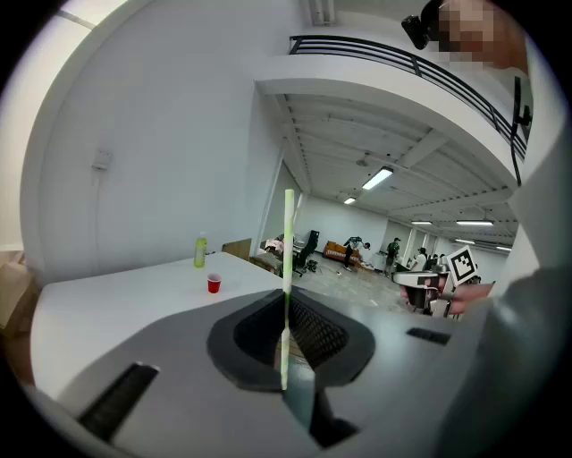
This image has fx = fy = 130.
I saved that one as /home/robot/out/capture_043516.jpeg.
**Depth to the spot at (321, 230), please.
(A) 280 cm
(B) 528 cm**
B

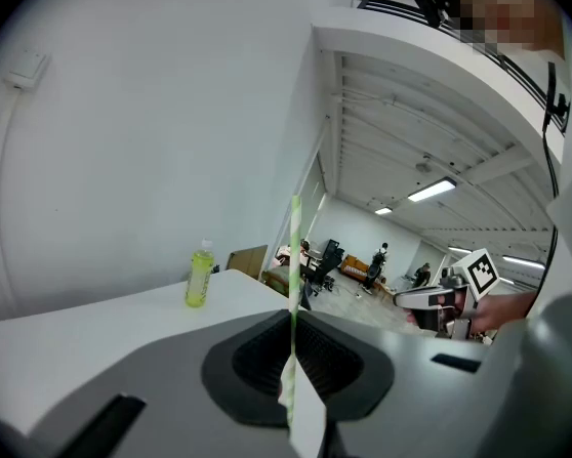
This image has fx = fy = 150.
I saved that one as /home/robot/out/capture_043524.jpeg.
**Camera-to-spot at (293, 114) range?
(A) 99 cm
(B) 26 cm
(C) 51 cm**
A

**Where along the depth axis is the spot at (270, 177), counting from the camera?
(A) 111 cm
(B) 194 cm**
A

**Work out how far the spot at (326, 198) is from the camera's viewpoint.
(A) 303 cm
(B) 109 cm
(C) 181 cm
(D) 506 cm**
D

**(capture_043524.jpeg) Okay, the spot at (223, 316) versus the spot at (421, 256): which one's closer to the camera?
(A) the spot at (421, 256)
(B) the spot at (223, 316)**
B

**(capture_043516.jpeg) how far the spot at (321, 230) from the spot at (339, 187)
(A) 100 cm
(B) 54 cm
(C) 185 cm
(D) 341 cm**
C

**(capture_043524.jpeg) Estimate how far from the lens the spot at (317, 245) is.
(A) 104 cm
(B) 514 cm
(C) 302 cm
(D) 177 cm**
B

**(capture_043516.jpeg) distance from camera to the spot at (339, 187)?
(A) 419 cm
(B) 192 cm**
A

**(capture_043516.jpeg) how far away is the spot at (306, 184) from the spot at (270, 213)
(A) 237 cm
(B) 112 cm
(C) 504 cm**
A

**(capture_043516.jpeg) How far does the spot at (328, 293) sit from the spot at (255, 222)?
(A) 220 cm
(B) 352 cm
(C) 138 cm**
A

